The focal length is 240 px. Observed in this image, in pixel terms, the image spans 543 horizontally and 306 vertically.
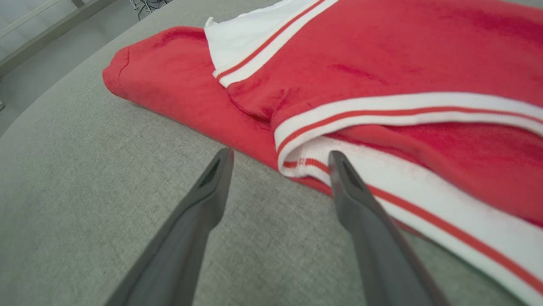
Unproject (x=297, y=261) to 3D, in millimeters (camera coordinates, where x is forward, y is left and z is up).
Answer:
(99, -11, -44)

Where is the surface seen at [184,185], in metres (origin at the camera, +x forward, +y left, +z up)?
(0.140, 0.050, -0.018)

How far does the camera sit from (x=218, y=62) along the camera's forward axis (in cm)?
16.6

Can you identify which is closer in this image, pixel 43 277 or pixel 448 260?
pixel 448 260

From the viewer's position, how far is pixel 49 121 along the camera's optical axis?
252 millimetres

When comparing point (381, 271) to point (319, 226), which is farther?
point (319, 226)

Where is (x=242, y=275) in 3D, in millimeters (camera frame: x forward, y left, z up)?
(103, 12, -52)

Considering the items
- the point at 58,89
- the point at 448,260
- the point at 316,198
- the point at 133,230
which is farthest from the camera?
the point at 58,89

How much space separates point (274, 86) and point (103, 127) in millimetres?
160

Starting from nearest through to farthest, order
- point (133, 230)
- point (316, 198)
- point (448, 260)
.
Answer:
point (448, 260) < point (316, 198) < point (133, 230)

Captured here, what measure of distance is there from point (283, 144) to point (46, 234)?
168mm

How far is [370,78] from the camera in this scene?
0.124m

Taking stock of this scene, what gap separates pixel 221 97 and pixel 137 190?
77 millimetres

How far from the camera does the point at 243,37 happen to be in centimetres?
17.8

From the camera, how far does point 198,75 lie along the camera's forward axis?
0.171 meters

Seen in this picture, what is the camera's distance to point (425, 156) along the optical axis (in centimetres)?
9.8

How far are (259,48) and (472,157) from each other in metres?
0.135

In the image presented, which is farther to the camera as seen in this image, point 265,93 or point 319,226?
point 265,93

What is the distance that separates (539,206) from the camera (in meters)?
0.078

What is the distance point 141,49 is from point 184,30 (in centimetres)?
4.1

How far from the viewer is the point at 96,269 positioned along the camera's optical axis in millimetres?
129

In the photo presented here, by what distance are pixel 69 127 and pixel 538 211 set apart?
326 mm

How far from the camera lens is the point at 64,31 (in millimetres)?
2216
